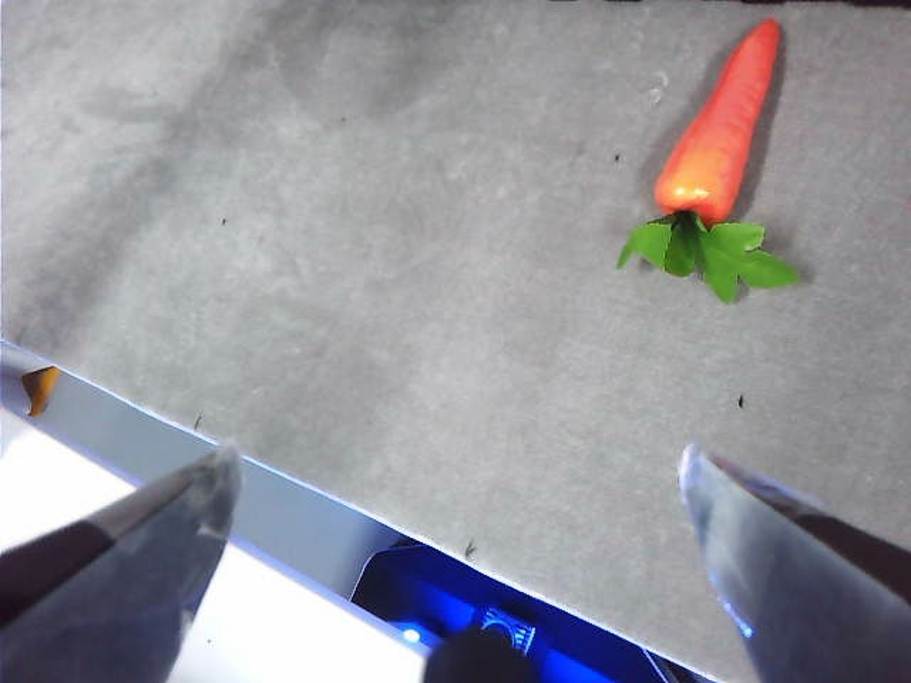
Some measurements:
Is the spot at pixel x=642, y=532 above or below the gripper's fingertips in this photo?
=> below
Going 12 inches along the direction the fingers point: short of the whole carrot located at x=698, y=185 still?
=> no
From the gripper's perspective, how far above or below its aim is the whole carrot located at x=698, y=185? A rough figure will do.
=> 1 inch up
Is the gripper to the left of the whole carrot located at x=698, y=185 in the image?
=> yes
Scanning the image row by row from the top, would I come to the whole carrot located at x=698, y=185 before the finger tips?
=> yes
